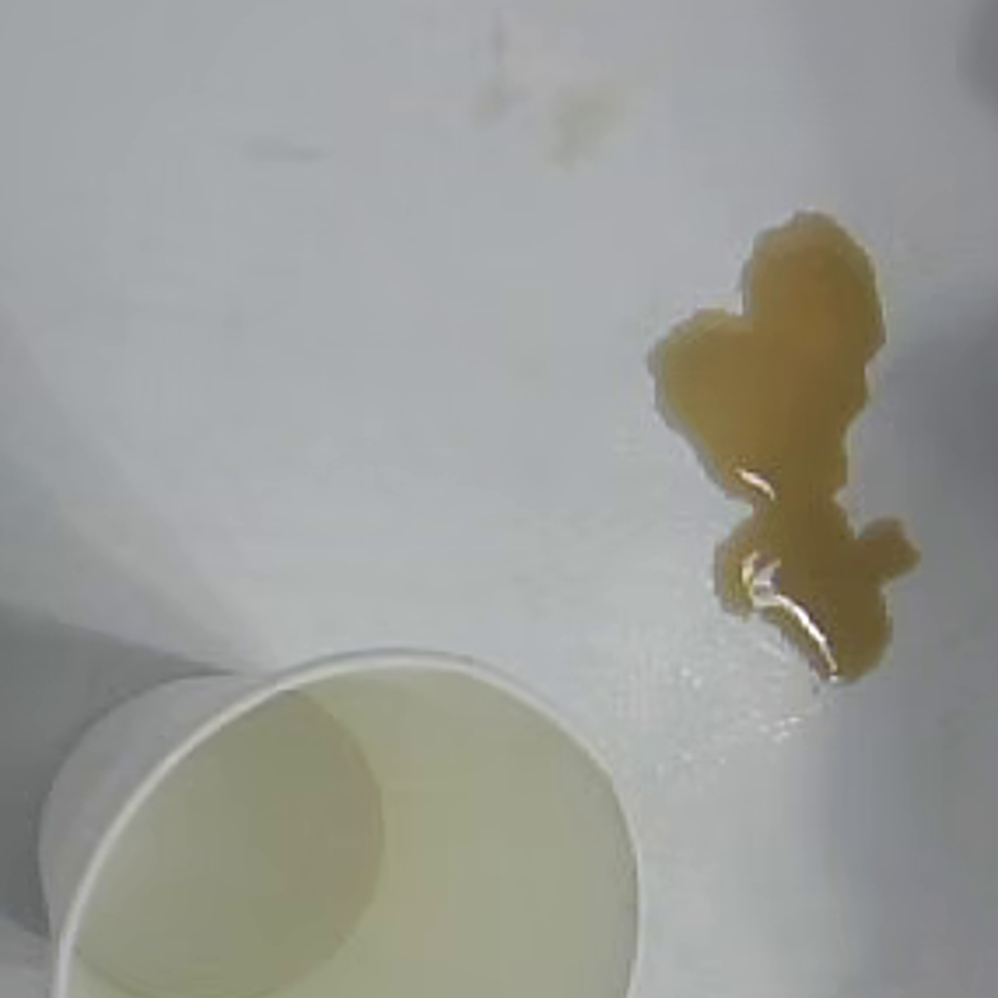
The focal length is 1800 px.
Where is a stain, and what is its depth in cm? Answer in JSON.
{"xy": [761, 386], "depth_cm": 29.6}
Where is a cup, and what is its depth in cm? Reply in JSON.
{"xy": [341, 880], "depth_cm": 27.0}
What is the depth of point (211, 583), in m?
0.26
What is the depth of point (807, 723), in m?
0.31
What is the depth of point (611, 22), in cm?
27.5
